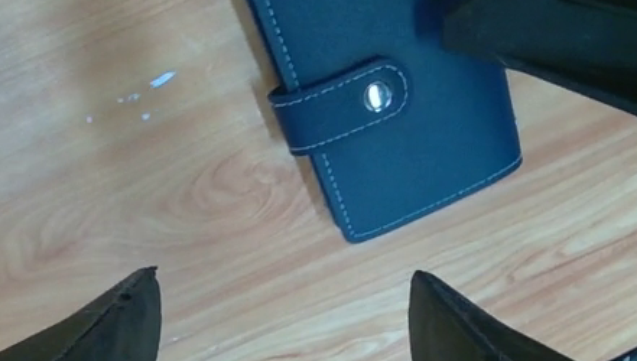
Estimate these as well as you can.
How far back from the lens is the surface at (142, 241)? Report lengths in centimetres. 22.0
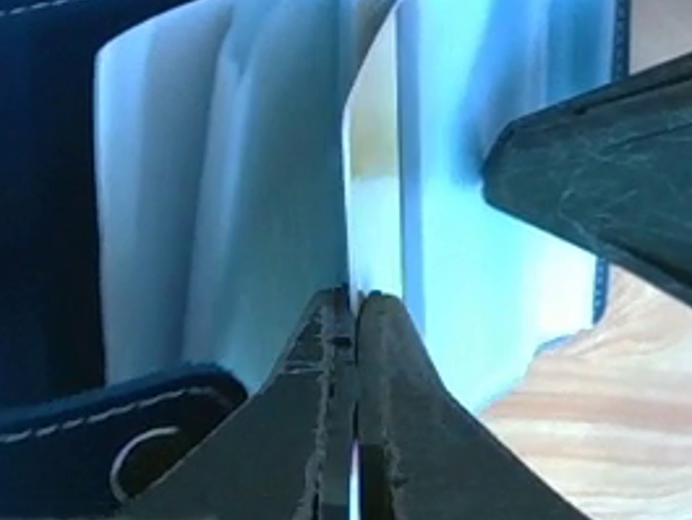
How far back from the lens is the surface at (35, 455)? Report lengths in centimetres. 11.9
